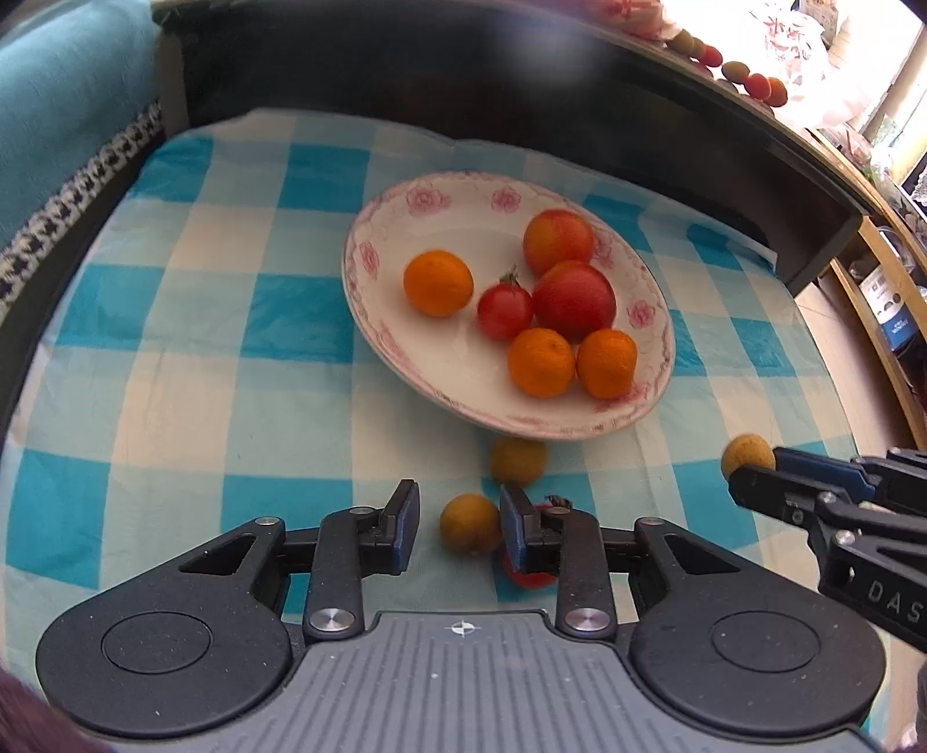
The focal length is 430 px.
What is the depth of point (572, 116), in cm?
25.2
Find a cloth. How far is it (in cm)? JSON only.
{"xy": [204, 385], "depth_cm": 17.6}
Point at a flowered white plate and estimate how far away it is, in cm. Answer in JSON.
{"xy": [478, 215], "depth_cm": 26.2}
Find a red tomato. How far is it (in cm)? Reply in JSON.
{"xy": [507, 307], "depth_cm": 21.2}
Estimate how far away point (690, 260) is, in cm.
32.2
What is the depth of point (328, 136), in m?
0.247
